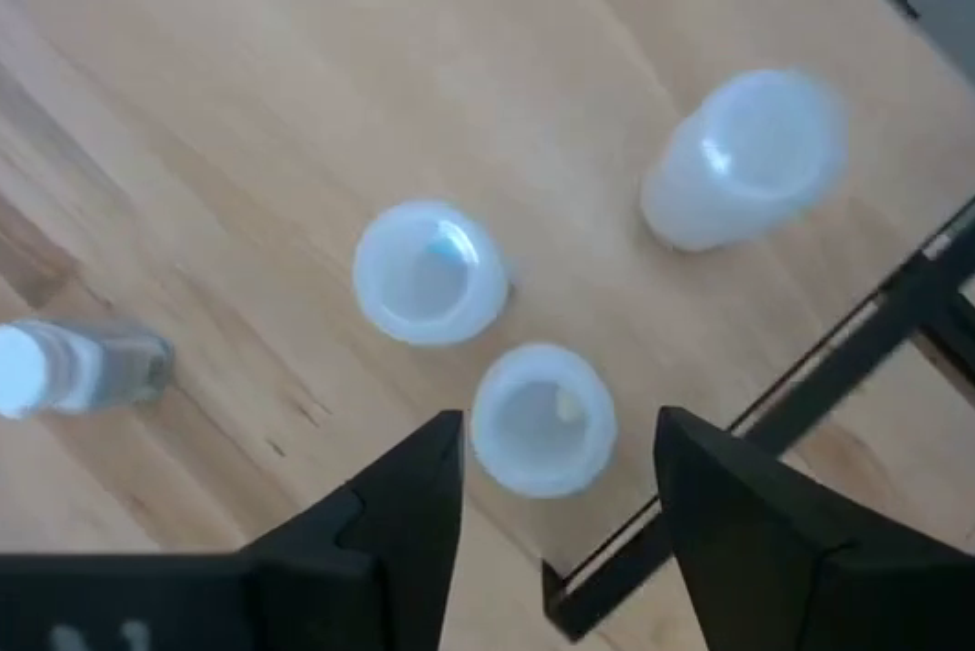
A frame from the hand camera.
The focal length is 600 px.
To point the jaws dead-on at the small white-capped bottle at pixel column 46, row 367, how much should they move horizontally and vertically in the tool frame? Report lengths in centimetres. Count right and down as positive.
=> -21.6, 5.1
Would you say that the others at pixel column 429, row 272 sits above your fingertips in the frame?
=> yes
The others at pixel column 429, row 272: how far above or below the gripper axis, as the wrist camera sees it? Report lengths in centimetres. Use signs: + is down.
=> -2.2
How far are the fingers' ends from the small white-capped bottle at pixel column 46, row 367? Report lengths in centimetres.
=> 26.6
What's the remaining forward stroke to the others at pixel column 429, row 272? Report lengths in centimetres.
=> 3.3
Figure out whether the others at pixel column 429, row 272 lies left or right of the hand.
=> left
